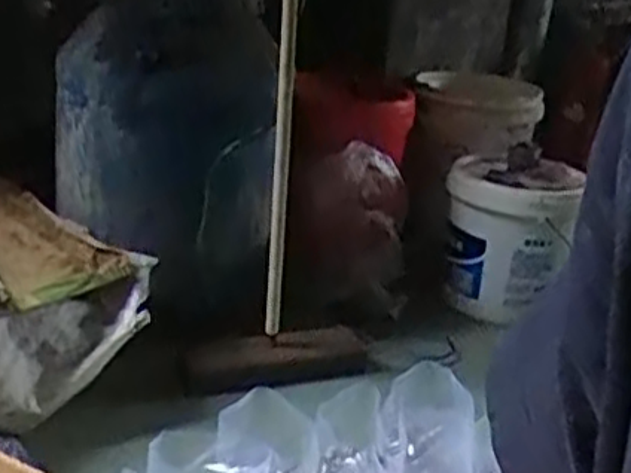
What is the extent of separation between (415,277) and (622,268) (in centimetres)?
146.2

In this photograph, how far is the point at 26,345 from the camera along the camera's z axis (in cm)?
115.6

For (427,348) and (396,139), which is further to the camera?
(396,139)

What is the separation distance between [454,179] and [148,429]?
29.18 inches

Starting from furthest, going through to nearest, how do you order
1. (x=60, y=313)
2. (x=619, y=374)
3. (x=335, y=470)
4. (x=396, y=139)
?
(x=396, y=139)
(x=60, y=313)
(x=335, y=470)
(x=619, y=374)

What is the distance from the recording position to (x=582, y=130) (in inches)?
81.71

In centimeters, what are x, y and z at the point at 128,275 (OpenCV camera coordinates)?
(-27.4, 5.8, 128.5)

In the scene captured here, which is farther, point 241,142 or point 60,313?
point 241,142

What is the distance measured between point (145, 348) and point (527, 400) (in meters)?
1.043

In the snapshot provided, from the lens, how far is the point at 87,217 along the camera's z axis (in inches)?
55.45

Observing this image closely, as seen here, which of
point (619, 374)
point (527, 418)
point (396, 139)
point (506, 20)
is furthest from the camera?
point (506, 20)

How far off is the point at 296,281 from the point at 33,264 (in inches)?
17.98

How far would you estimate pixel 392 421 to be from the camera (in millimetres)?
1010

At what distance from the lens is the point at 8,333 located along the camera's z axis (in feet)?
3.742

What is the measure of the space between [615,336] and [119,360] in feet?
3.421

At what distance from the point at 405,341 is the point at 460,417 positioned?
0.555m

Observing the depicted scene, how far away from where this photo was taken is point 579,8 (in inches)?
93.03

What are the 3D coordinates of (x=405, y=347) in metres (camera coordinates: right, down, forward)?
(0.159, 0.197, 1.571)

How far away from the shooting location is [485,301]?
5.362 ft

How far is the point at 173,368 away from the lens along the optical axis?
143.2 centimetres

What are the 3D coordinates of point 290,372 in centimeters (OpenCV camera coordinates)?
(-4.0, 22.2, 143.6)

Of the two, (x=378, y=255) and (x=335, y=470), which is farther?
(x=378, y=255)

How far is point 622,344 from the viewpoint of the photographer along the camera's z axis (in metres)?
0.268
